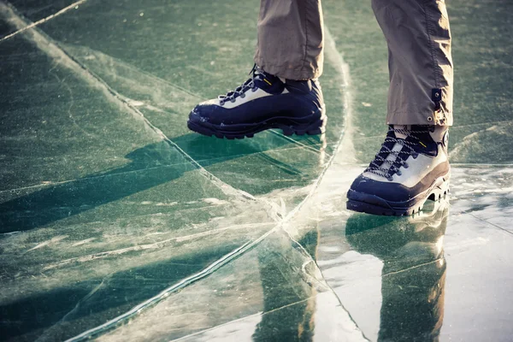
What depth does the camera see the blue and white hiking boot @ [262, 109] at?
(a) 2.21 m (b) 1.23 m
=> a
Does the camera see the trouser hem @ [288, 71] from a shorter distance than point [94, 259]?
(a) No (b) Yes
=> a
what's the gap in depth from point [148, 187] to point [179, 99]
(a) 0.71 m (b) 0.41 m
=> b
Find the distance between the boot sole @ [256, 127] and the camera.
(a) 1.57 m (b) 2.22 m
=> b
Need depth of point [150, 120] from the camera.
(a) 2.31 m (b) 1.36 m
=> a
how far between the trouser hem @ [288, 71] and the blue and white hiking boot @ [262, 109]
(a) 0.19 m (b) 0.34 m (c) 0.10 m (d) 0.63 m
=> c
